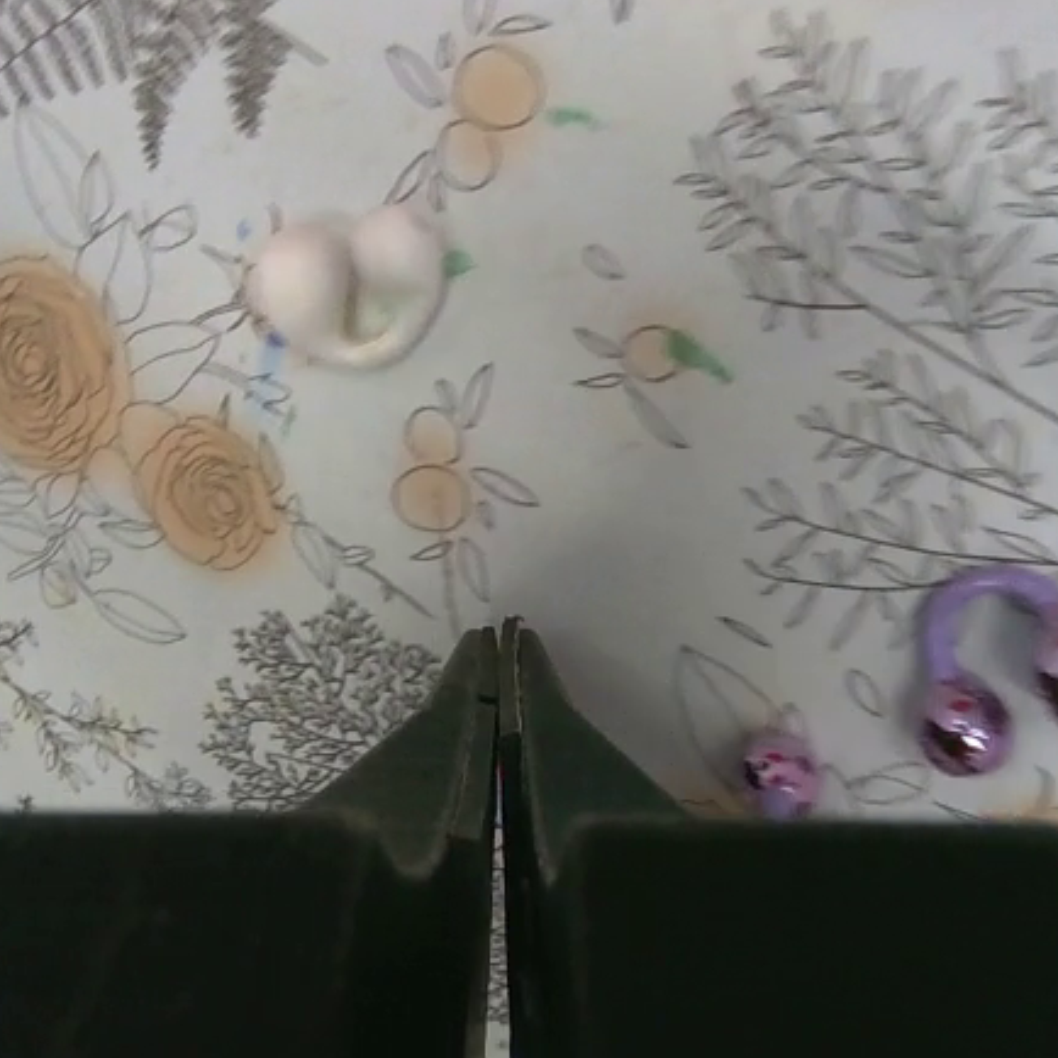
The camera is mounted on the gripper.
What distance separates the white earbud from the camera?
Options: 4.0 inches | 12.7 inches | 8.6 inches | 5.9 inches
5.9 inches
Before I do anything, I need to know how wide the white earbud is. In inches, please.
0.9 inches
